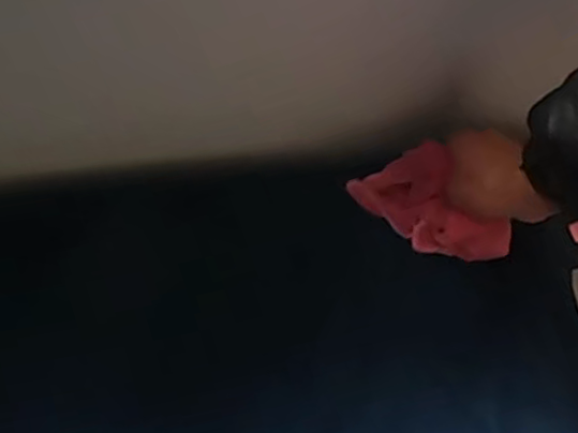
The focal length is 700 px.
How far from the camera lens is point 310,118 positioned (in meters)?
0.62

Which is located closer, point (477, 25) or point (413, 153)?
point (477, 25)

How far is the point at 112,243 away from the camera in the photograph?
703mm

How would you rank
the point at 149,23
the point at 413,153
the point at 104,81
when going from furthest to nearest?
the point at 413,153 > the point at 104,81 > the point at 149,23

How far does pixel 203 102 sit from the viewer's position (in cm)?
61.0

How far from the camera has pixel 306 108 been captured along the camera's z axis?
0.61 meters

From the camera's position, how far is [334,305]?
2.239ft

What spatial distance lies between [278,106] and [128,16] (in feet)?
0.50

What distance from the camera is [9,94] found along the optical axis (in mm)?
589

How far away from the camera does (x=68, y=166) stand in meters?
0.68

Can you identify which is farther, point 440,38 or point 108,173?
point 108,173

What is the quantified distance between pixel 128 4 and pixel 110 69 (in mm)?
76

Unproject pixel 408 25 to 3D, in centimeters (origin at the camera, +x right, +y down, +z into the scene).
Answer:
(9.3, -14.9, 54.8)

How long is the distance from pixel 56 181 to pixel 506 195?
434mm

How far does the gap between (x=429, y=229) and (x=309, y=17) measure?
0.22 metres

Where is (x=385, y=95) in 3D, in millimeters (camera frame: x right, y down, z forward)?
(83, -104, 603)

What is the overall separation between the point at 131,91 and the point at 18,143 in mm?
130

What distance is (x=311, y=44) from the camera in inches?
21.82

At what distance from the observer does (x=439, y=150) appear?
633 mm

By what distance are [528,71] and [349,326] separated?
282 millimetres

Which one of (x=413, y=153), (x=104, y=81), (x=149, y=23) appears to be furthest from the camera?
(x=413, y=153)

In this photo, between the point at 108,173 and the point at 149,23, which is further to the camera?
the point at 108,173

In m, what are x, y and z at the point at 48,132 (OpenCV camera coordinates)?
(-0.218, -0.077, 0.634)
